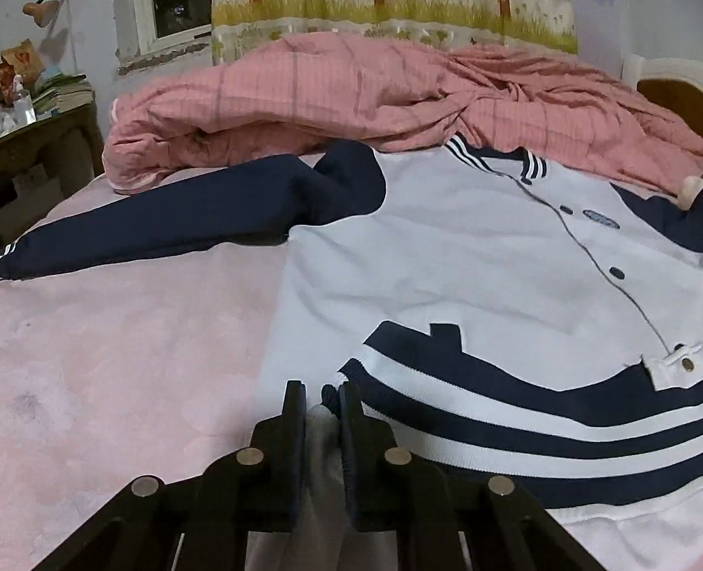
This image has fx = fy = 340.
Between the white-and-navy jacket located at (482, 277) and the pink bed located at (67, 376), which is at greater depth? Answer: The white-and-navy jacket.
How much larger is the depth of the spot at (359, 244) than that of the spot at (536, 420)? Roughly is fine. Answer: 5in.
Estimate depth: the spot at (290, 231). Roughly is fine. Answer: 11in.
Measure the straight-line distance from the white-and-navy jacket located at (482, 277) to the pink bed located at (67, 376). Roughly is fine. Answer: 12in.
